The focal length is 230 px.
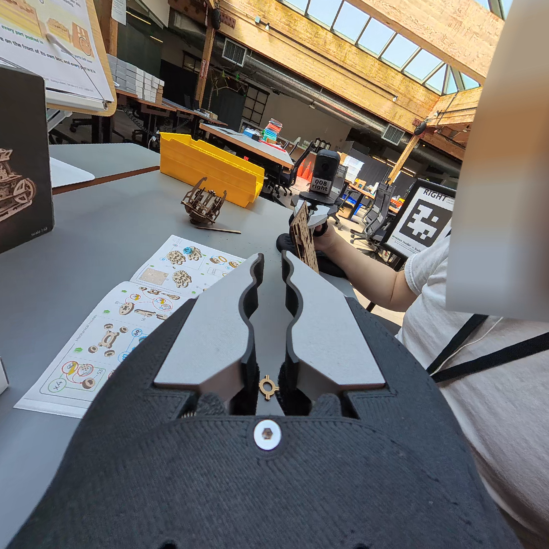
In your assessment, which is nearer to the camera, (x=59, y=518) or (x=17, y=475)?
(x=59, y=518)

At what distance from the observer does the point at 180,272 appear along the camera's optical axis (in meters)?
0.331

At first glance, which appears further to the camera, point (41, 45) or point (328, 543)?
point (41, 45)

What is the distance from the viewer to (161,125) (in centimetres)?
384.3

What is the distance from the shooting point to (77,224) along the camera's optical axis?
1.098ft

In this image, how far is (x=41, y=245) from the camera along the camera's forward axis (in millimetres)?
276

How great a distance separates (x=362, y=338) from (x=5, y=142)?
1.107 feet

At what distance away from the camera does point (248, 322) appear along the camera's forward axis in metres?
0.084

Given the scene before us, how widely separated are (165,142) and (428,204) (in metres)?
0.956

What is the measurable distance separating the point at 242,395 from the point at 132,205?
41.5cm

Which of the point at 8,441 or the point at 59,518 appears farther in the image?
the point at 8,441

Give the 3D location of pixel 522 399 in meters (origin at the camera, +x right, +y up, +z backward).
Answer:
(0.261, -0.132, -0.243)

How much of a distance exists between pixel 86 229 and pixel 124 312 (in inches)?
7.61

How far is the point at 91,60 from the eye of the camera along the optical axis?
15.50 inches

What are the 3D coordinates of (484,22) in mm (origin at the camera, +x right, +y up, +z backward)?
(2819, 3384, -3096)

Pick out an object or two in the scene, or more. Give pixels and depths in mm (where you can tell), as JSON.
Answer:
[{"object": "partly built wooden model", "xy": [203, 205], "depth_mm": 462}, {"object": "sheet", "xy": [303, 240], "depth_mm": 344}, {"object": "thin wooden stick", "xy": [218, 230], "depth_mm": 499}, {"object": "small notched wooden ring", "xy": [268, 387]}]

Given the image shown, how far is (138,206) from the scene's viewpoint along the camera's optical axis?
44.8 centimetres

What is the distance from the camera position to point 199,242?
0.429 meters
